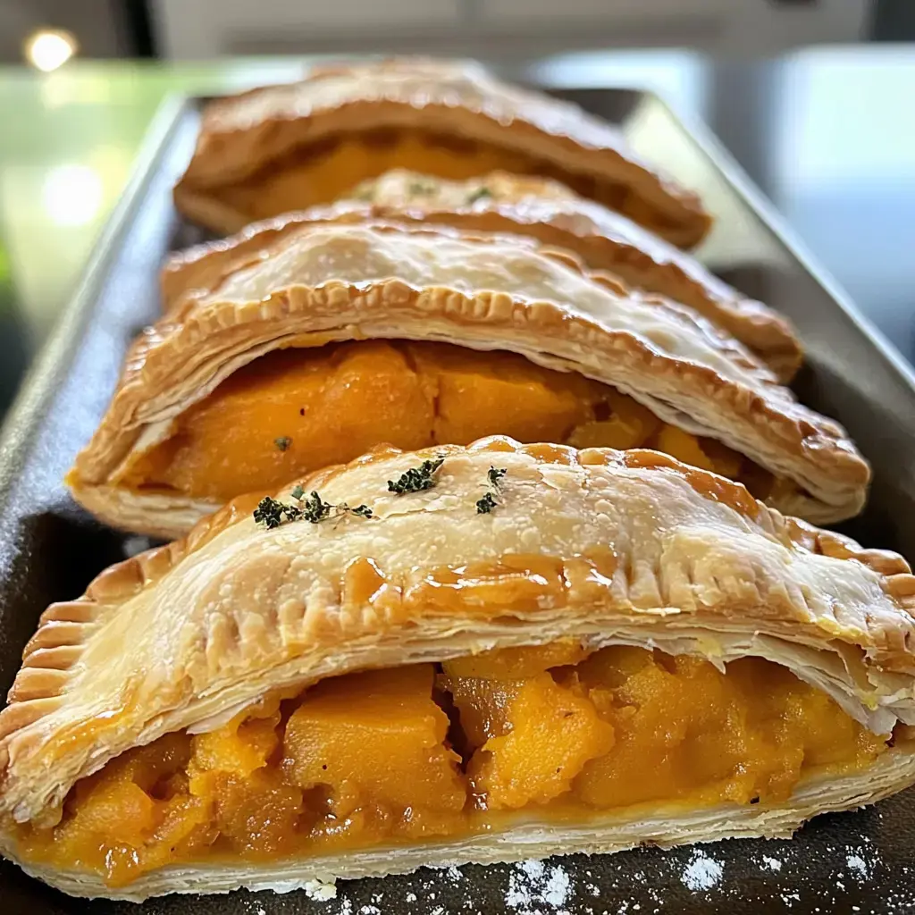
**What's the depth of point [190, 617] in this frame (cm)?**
26.8 cm

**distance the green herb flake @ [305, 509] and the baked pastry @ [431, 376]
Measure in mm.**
48 mm

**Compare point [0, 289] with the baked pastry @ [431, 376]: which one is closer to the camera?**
the baked pastry @ [431, 376]

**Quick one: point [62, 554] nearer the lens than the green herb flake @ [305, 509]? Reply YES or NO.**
NO

